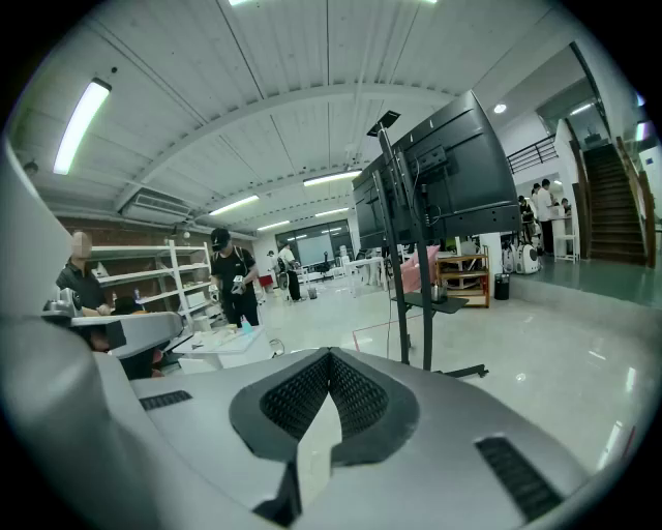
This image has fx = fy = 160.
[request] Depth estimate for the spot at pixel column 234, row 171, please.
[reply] Roughly 2298 millimetres.
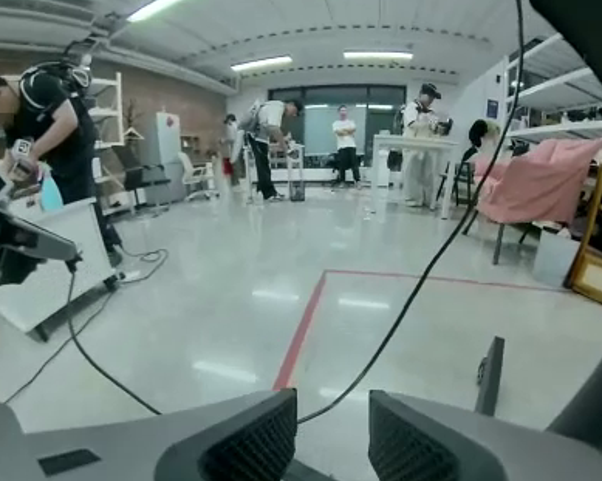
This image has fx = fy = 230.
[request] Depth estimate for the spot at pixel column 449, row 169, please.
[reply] Roughly 2015 millimetres.
